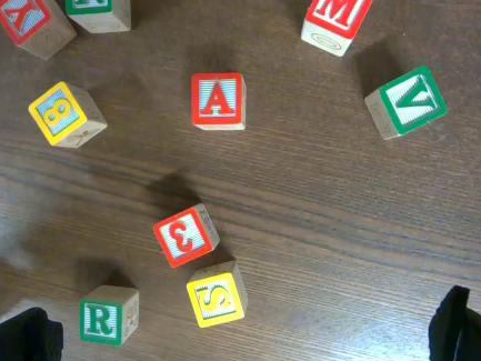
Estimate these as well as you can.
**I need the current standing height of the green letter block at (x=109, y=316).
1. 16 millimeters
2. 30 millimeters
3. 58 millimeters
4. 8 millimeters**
2. 30 millimeters

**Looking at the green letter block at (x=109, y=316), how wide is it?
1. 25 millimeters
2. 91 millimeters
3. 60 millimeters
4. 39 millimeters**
4. 39 millimeters

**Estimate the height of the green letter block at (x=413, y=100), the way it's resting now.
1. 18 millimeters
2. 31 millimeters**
2. 31 millimeters

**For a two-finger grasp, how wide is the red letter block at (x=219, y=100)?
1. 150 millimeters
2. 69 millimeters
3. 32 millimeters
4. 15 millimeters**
3. 32 millimeters

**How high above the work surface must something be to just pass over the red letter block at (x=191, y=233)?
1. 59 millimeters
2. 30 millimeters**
2. 30 millimeters

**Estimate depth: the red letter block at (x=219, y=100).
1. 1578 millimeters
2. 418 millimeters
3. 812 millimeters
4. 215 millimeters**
4. 215 millimeters

